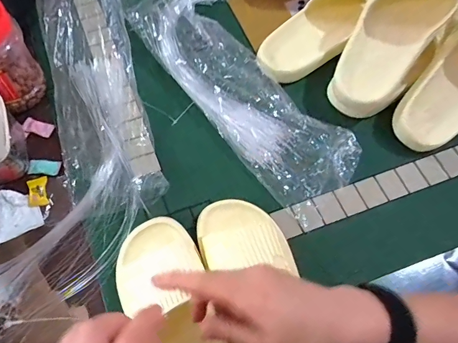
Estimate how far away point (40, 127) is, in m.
0.51
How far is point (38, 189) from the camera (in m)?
0.46
